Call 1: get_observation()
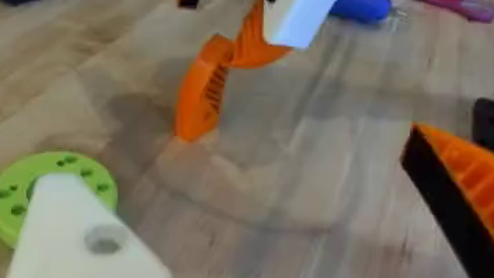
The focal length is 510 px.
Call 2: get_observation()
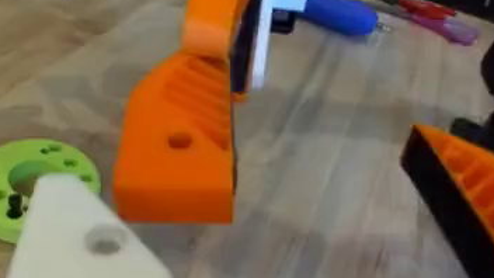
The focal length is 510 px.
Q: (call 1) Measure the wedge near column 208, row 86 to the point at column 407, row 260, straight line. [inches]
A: 7.8 inches
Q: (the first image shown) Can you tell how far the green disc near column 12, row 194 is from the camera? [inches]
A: 13.2 inches
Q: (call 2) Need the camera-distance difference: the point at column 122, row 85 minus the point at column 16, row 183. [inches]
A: 5.7 inches
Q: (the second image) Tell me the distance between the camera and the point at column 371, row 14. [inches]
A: 27.7 inches
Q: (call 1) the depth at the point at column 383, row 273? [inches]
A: 14.9 inches
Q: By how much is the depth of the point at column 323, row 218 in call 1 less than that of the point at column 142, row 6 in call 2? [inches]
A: 8.9 inches
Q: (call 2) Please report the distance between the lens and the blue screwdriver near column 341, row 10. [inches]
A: 27.5 inches
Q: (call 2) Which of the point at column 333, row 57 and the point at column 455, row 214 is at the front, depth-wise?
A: the point at column 455, row 214
